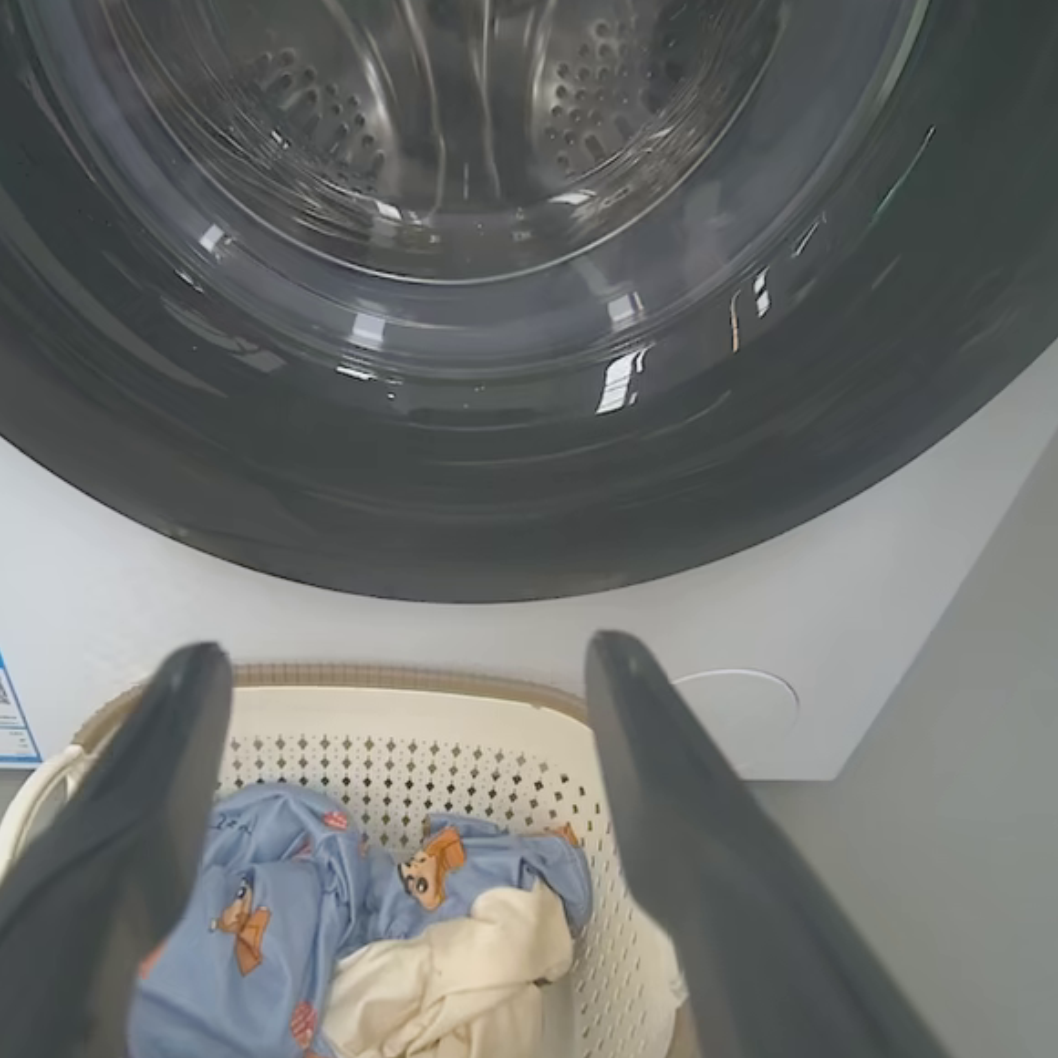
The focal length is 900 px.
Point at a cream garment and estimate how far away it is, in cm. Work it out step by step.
Position in the image: (429, 1022)
Opposite edges: (340, 962), (541, 1029)
Size in the image = √((541 − 340)² + (1029 − 962)²) = 212 px
Actual size ≈ 9.9 cm
Distance = focal length × actual size ÷ size in the image = 900 × 9.9 ÷ 212 = 42.0 cm
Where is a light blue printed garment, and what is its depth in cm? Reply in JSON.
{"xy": [243, 964], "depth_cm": 41.1}
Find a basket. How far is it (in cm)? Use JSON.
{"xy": [413, 739], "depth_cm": 49.8}
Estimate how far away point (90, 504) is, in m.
0.413
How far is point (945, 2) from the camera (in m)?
0.272
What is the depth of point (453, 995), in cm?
40.7
